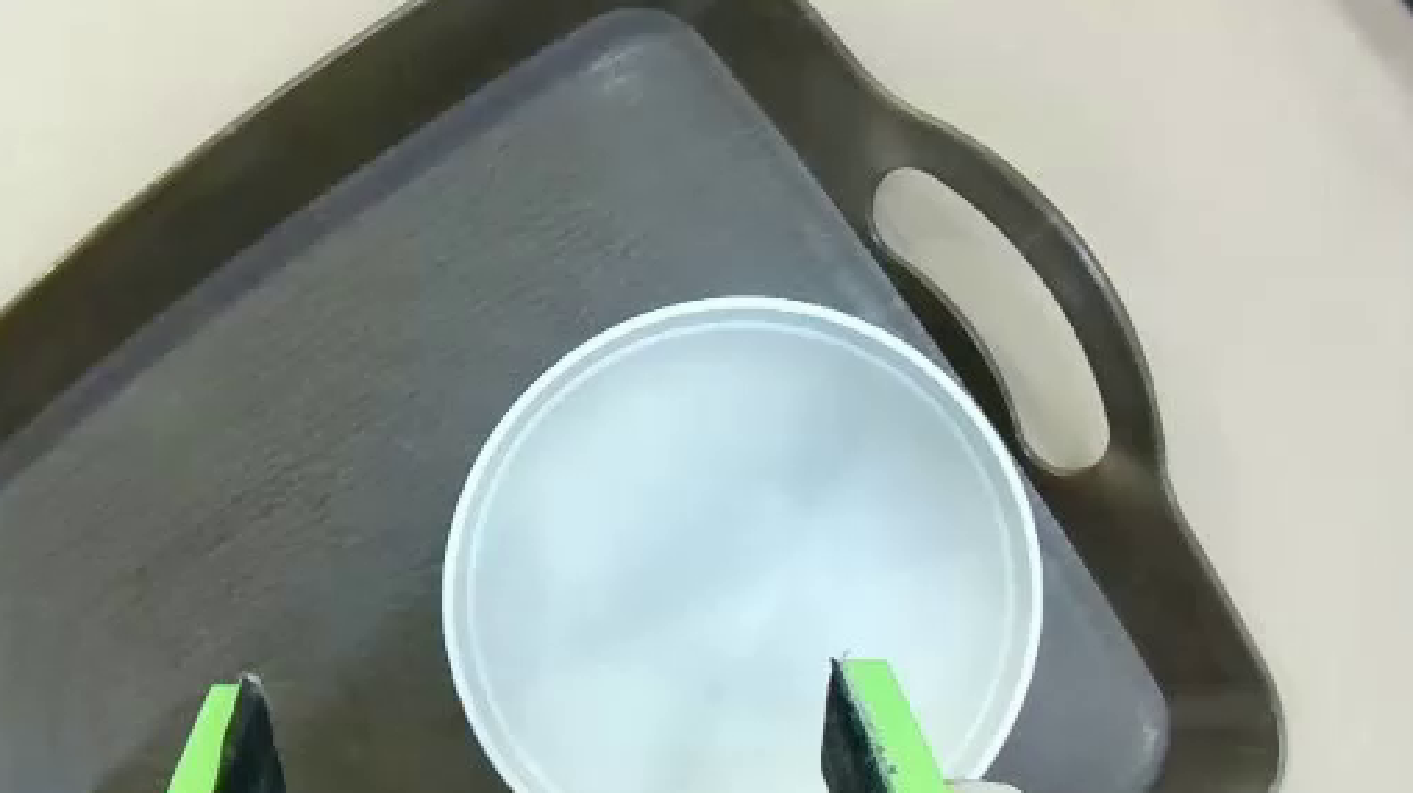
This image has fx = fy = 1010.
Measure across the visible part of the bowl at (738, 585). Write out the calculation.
True size ≈ 11.4 cm
Edges: (501, 773), (976, 409)
Apparent size = √((976 − 501)² + (773 − 409)²) = 598 px
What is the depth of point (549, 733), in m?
0.195
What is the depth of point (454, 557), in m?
0.189
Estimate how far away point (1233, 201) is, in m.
0.245
